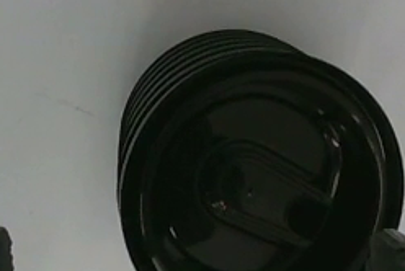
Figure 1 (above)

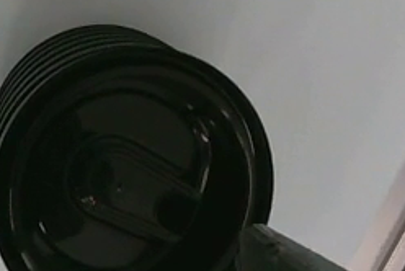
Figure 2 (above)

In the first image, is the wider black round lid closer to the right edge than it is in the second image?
Yes
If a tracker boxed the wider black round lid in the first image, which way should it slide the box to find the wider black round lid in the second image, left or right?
Left
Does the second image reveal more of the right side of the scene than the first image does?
Yes
